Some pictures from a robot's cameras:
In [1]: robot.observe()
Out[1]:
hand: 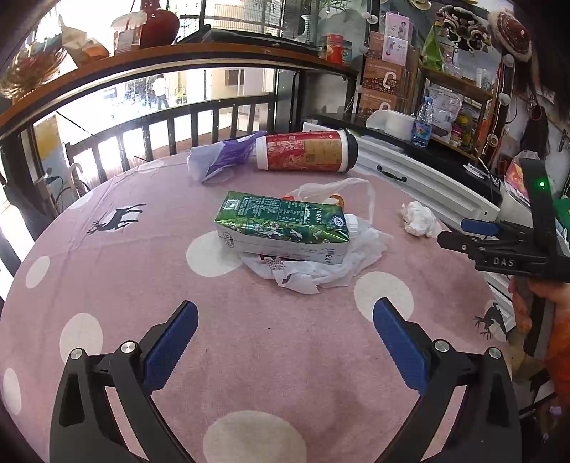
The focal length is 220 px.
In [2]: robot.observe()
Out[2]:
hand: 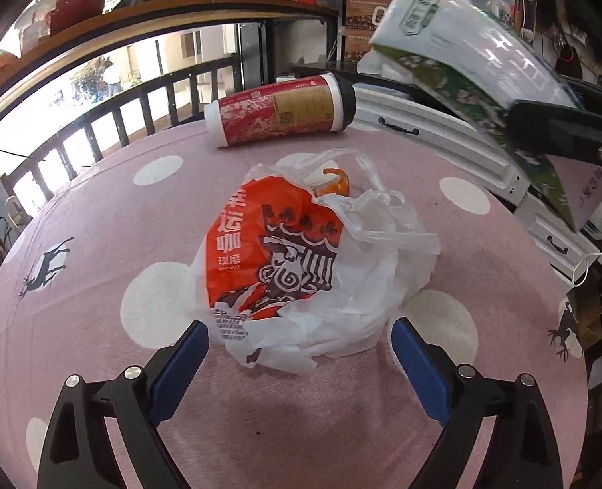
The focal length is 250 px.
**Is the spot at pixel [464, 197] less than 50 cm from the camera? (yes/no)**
yes

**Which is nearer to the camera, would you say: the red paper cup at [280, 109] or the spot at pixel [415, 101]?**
I'd say the red paper cup at [280, 109].

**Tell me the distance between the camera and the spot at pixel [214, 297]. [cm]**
Depth: 13.1 cm.

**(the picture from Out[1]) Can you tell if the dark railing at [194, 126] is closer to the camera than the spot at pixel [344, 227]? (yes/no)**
no

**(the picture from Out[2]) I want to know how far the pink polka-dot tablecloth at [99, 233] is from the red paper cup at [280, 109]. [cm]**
It's about 24.0 cm.

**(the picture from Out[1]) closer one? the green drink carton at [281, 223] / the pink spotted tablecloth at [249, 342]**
The pink spotted tablecloth, it seems.

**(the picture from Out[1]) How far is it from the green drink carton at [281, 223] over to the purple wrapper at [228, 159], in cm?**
That's roughly 22.2 cm.

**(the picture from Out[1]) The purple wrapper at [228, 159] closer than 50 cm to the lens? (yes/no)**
yes

